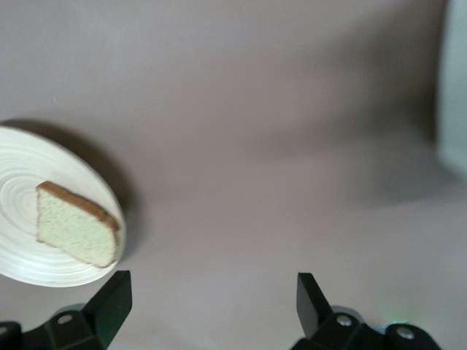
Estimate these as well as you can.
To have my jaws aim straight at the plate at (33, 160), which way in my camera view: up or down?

Up

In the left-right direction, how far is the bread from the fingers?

9.5 inches to the left

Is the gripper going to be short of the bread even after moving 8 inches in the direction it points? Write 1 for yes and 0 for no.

1

